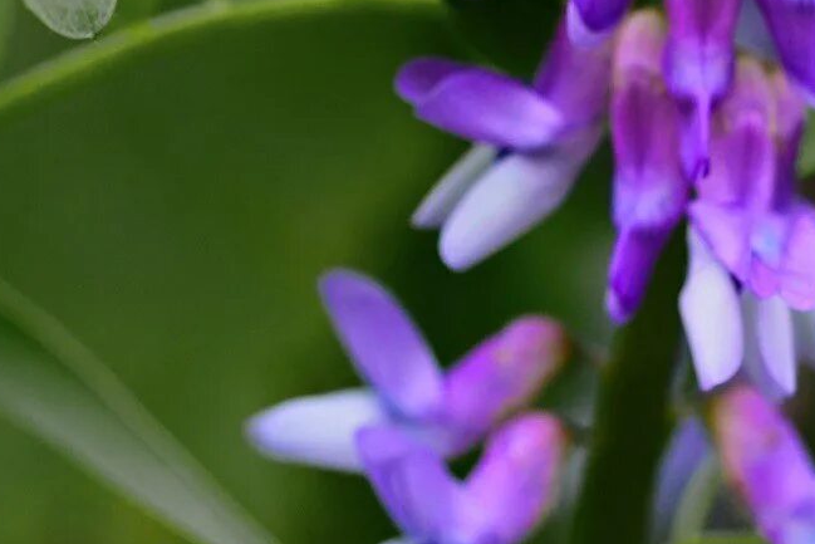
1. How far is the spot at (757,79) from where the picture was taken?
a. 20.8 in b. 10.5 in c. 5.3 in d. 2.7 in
c
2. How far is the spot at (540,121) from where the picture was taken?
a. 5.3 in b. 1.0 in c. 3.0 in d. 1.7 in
a
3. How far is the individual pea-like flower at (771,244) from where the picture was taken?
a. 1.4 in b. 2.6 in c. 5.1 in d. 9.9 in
c
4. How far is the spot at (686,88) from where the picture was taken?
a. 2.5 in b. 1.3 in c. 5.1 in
c
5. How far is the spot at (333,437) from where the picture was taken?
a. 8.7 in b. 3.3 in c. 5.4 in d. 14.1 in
c
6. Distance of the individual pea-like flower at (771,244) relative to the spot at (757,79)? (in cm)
0.8 cm
